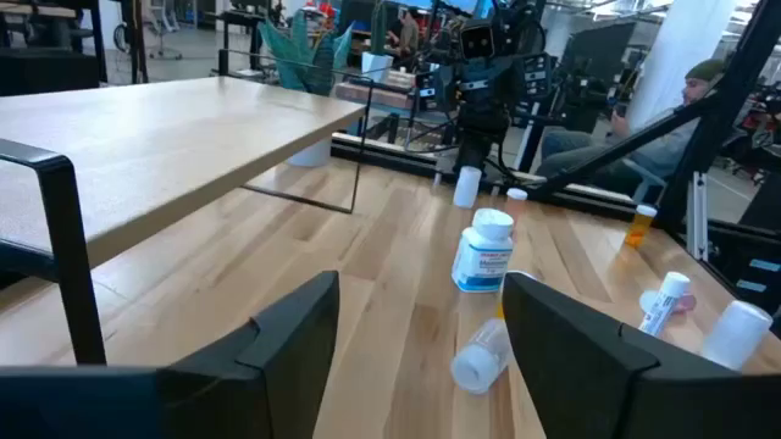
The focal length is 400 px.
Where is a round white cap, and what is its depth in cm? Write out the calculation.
Location: (472, 365)
Endpoints: (461, 388), (486, 350)
Size in the image = √((486 - 461)² + (388 - 350)²) = 45 px
Physical size ≈ 3.4 cm
Depth = focal length · physical size / size in the image = 400 · 3.4 / 45 = 30.2 cm
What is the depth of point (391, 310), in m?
0.372
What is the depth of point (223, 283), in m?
0.365
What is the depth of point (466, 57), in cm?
55.7
